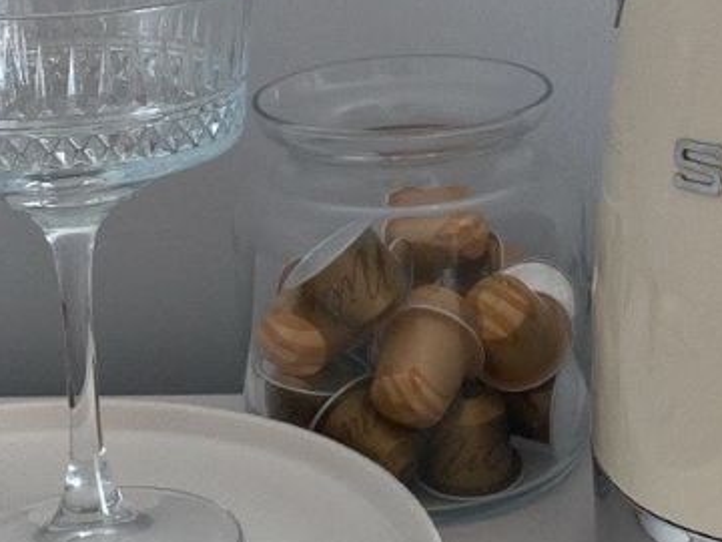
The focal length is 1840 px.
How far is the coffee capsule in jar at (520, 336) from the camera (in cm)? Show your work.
Opposite edges: (527, 263), (526, 392)
True size ≈ 4.5 cm
Size in pixels = √((527 − 526)² + (392 − 263)²) = 129 px
Distance from the camera = focal length × true size / size in pixels = 1840 × 4.5 / 129 = 64.2 cm
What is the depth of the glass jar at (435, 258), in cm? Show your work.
Opposite edges: (435, 55), (438, 514)
True size ≈ 16.4 cm
Size in pixels = √((438 − 435)² + (514 − 55)²) = 459 px
Distance from the camera = focal length × true size / size in pixels = 1840 × 16.4 / 459 = 65.7 cm
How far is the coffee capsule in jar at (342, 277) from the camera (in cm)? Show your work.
Opposite edges: (294, 310), (385, 240)
True size ≈ 4.1 cm
Size in pixels = √((385 − 294)² + (310 − 240)²) = 115 px
Distance from the camera = focal length × true size / size in pixels = 1840 × 4.1 / 115 = 65.6 cm
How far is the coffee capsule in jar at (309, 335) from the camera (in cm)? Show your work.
Opposite edges: (261, 321), (330, 364)
True size ≈ 2.9 cm
Size in pixels = √((330 − 261)² + (364 − 321)²) = 81 px
Distance from the camera = focal length × true size / size in pixels = 1840 × 2.9 / 81 = 65.9 cm
